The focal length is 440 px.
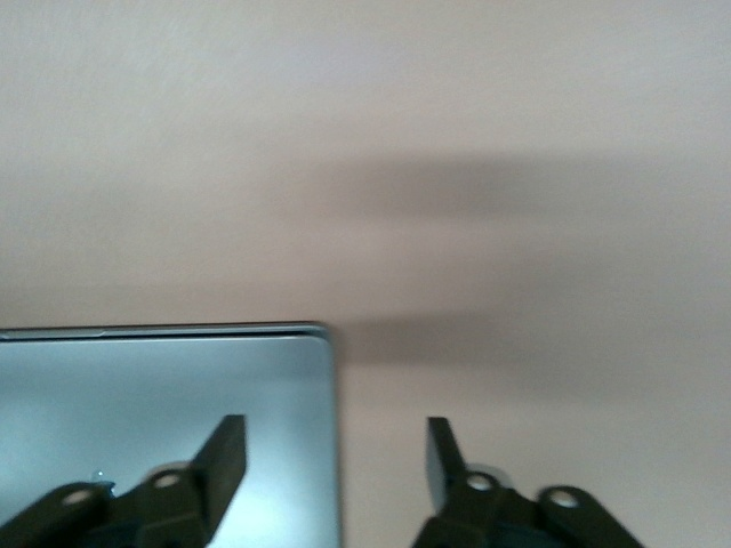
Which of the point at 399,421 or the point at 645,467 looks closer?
the point at 399,421

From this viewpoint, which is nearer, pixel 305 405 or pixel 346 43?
pixel 346 43

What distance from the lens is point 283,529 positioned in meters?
0.297

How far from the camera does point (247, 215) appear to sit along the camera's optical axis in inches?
9.11

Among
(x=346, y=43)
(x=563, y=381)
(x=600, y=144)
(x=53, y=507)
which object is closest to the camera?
(x=53, y=507)

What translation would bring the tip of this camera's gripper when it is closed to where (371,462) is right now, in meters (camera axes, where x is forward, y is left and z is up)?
(0.126, -0.013, -0.064)

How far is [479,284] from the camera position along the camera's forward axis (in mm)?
250

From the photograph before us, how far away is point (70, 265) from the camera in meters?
0.236

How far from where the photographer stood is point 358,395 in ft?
0.892

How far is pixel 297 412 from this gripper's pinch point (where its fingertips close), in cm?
10.8

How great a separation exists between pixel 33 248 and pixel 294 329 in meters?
0.144

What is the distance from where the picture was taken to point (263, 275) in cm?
24.3

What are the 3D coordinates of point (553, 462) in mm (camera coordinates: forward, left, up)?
(298, -125, -127)

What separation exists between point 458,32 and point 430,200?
8.0cm

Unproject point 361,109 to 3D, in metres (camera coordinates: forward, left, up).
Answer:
(0.216, 0.003, 0.082)

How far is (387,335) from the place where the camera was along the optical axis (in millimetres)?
259

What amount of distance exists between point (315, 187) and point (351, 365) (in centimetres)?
10.7

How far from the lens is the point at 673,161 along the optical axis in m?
0.232

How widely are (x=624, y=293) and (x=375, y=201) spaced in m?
0.156

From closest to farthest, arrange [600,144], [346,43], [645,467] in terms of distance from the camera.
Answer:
[346,43] < [600,144] < [645,467]

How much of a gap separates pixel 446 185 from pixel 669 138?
0.390 ft

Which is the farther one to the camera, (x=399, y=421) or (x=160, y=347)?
(x=399, y=421)

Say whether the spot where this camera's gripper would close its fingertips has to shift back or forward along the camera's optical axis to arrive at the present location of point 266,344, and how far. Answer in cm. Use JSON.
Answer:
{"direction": "forward", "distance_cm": 8.5}

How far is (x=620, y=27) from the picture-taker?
8.22 inches

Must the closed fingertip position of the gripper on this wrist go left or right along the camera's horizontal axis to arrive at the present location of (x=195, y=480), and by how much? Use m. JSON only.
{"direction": "left", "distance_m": 0.035}

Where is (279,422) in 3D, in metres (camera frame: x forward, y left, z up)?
(0.267, 0.054, -0.089)

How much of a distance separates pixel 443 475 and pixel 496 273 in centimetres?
15.1
